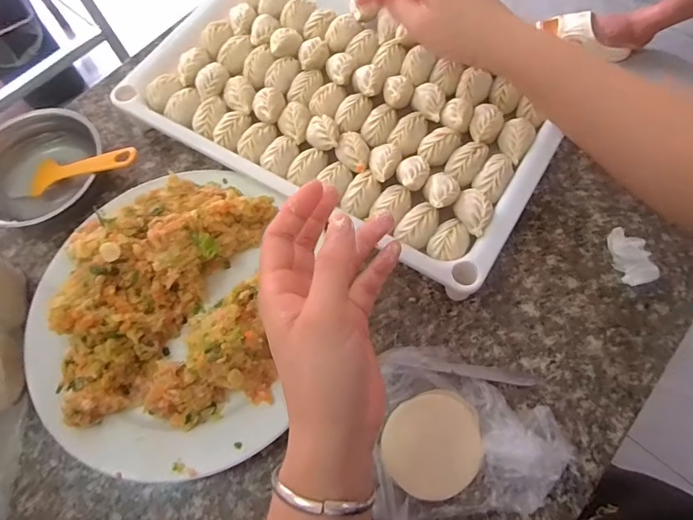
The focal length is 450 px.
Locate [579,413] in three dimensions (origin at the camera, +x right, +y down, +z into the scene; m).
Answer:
(0.174, 0.115, 0.333)

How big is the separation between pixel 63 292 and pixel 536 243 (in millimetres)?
378

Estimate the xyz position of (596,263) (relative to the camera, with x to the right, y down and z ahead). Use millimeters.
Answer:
(211, 3, 376)

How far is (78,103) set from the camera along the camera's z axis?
0.490 m

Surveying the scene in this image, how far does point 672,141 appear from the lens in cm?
28.0

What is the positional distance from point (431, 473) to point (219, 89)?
37.9cm

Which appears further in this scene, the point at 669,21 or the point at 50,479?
the point at 669,21

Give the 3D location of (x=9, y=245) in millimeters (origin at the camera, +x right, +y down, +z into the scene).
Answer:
(-313, -13, 432)

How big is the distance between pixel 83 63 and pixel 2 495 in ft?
5.134

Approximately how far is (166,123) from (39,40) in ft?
3.938

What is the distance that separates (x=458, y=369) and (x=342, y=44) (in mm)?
328

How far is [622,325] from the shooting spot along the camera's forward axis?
0.358 meters

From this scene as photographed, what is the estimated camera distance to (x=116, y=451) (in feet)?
1.084

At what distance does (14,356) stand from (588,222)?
1.586 feet

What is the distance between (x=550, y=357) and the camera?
0.353 meters

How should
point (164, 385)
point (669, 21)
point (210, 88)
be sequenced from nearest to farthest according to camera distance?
point (164, 385) < point (210, 88) < point (669, 21)

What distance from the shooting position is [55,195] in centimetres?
44.2

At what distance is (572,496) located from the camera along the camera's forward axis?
313mm

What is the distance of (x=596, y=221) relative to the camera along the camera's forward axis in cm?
39.2

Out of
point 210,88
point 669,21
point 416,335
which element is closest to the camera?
point 416,335

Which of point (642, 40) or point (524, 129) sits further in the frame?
point (642, 40)

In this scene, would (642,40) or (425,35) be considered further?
(642,40)

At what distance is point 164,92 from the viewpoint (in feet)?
1.434
